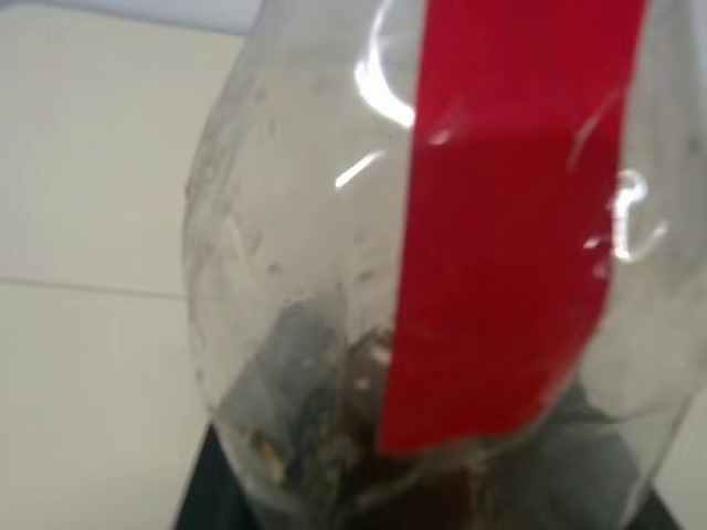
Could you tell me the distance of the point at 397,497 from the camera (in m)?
0.06
